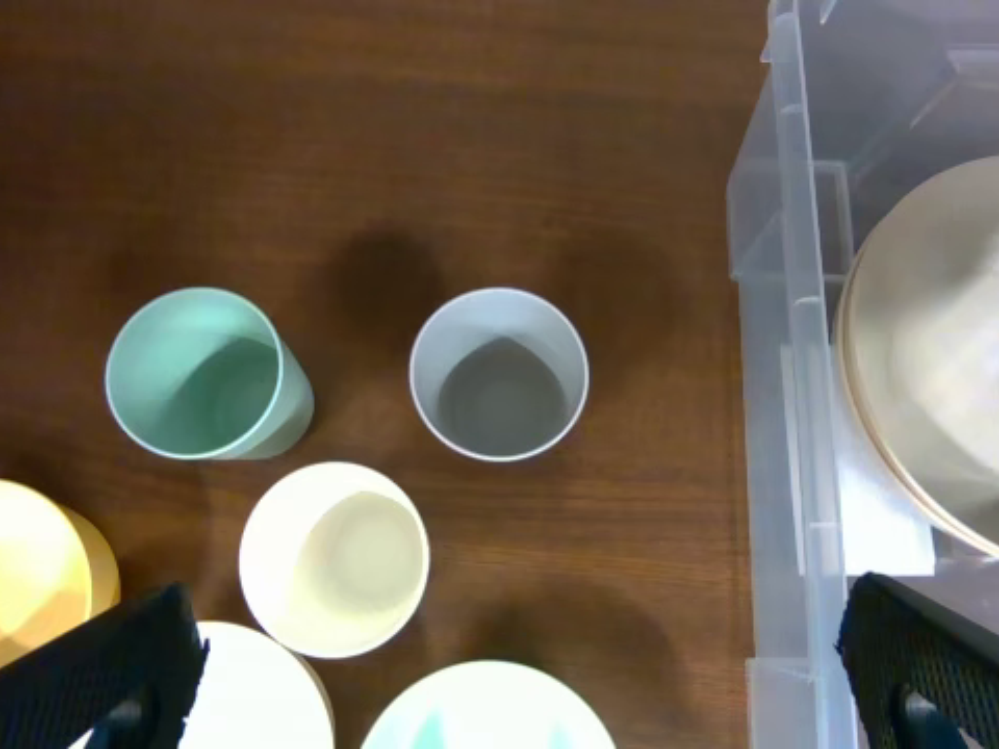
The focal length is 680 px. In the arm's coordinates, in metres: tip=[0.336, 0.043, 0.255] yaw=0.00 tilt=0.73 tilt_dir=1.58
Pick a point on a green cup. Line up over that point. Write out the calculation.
Green cup: at (209, 394)
Spot straight below the gripper: (529, 578)
Offset right in the picture ≈ -0.174 m
Offset up in the picture ≈ 0.092 m
Picture right, in the arm's axes = (cos(yaw), sin(yaw)) = (cos(0.00), sin(0.00)) = (1.000, 0.000)
Picture up, in the arm's axes = (-sin(yaw), cos(yaw)) = (0.000, 1.000)
Move = offset right × picture right + offset up × picture up = -0.174 × (1.000, 0.000) + 0.092 × (0.000, 1.000) = (-0.174, 0.092) m
Goal = tip + move = (0.336, 0.043) + (-0.174, 0.092) = (0.162, 0.135) m
Distance to move = √((-0.174)² + 0.092²) = 0.197 m
Lined up to begin with (within 0.02 m)? 0.197 ≥ 0.02, so no
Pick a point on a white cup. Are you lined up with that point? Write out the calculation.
White cup: at (500, 375)
Spot straight below the gripper: (529, 578)
Offset right in the picture ≈ -0.018 m
Offset up in the picture ≈ 0.107 m
Picture right, in the arm's axes = (cos(yaw), sin(yaw)) = (cos(0.00), sin(0.00)) = (1.000, 0.000)
Picture up, in the arm's axes = (-sin(yaw), cos(yaw)) = (0.000, 1.000)
Move = offset right × picture right + offset up × picture up = -0.018 × (1.000, 0.000) + 0.107 × (0.000, 1.000) = (-0.018, 0.107) m
Goal = tip + move = (0.336, 0.043) + (-0.018, 0.107) = (0.318, 0.150) m
Distance to move = √((-0.018)² + 0.107²) = 0.109 m
Lined up (within 0.02 m)? 0.109 ≥ 0.02, so no
